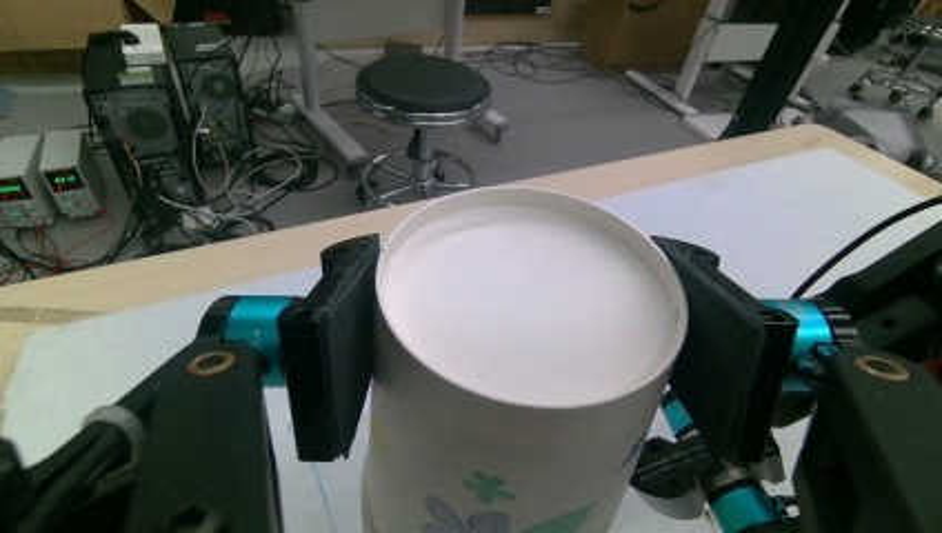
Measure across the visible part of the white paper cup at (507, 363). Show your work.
Real span ≈ 4.8 cm
Edges: (378, 355), (668, 374)
Span in the image = √((668 - 378)² + (374 - 355)²) = 291 px
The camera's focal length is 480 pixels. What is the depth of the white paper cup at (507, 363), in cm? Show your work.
Distance from the camera = focal length · real span / span in the image = 480 · 4.8 / 291 = 7.9 cm
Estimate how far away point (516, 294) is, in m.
0.089
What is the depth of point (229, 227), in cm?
127.9
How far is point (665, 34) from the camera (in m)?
2.458
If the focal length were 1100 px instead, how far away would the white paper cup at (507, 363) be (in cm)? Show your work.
Distance from the camera = focal length · real span / span in the image = 1100 · 4.8 / 291 = 18.1 cm
